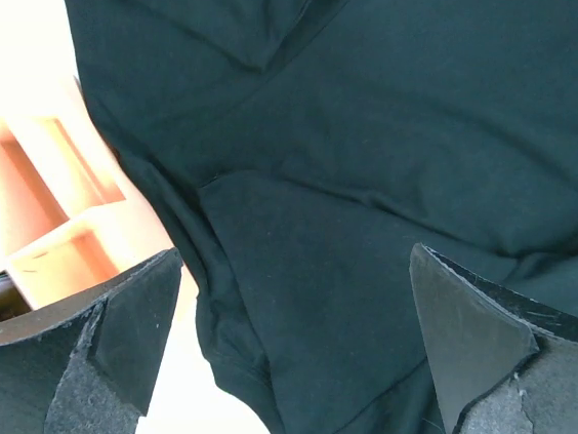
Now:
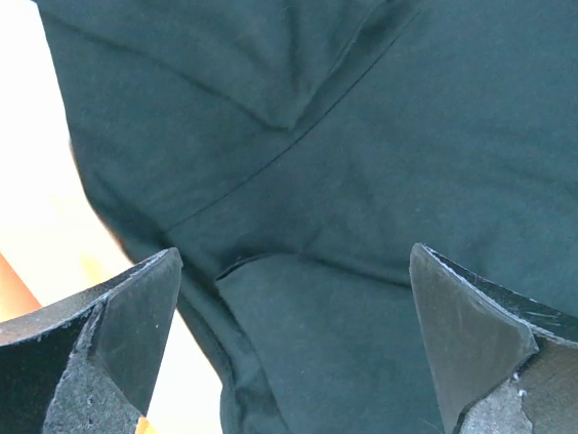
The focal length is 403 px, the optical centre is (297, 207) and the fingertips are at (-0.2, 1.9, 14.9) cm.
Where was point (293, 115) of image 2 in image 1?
[265, 58]
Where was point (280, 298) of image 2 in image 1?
[251, 208]
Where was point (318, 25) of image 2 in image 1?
out of view
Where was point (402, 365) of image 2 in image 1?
[352, 269]
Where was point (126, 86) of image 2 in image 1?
[128, 32]
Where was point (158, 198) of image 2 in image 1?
[151, 124]
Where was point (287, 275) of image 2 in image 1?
[257, 188]
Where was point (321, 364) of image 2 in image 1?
[284, 268]
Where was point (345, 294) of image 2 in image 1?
[305, 205]
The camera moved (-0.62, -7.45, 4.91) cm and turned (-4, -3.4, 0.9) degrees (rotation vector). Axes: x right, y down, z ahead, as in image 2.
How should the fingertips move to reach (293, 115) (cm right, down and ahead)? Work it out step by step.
In image 1: (265, 58)
Lens distortion: small
With the camera's turn undone = (265, 58) rotated by (4, 3.4, -0.9) degrees = (286, 26)
Shift in y = 26 - 115 = -89 px
Pixels from centre = 26 - 207 = -181 px
Depth = (focal length × move down - pixels from centre × move ahead) / shift = (403 × (-7.45) - (-181) × 4.91) / (-89) = (-3002.35 - (-888.71)) / (-89) = -2113.64 / (-89) = 23.7 cm
Right of the camera = (x - centre x) × depth / focal length = (293 - 297) × 23.7 / 403 = -0.2 cm
Down from the camera = (y - centre y) × depth / focal length = (115 - 207) × 23.7 / 403 = -5.4 cm
From the fingertips = (right, down, depth) - fingertips = (-0.2, -5.4, 23.7) - (-0.2, 1.9, 14.9) = (0.0, -7.3, 8.8) cm
Between the fingers? no
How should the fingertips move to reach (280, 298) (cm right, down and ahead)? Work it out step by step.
In image 1: (251, 208)
Lens distortion: small
With the camera's turn undone = (251, 208) rotated by (4, 3.4, -0.9) degrees = (275, 180)
Shift in y = 180 - 298 = -118 px
Pixels from centre = 180 - 207 = -27 px
Depth = (focal length × move down - pixels from centre × move ahead) / shift = (403 × (-7.45) - (-27) × 4.91) / (-118) = (-3002.35 - (-132.57)) / (-118) = -2869.78 / (-118) = 24.3 cm
Right of the camera = (x - centre x) × depth / focal length = (280 - 297) × 24.3 / 403 = -1.0 cm
Down from the camera = (y - centre y) × depth / focal length = (298 - 207) × 24.3 / 403 = 5.5 cm
From the fingertips = (right, down, depth) - fingertips = (-1.0, 5.5, 24.3) - (-0.2, 1.9, 14.9) = (-0.8, 3.6, 9.4) cm
Between the fingers? no
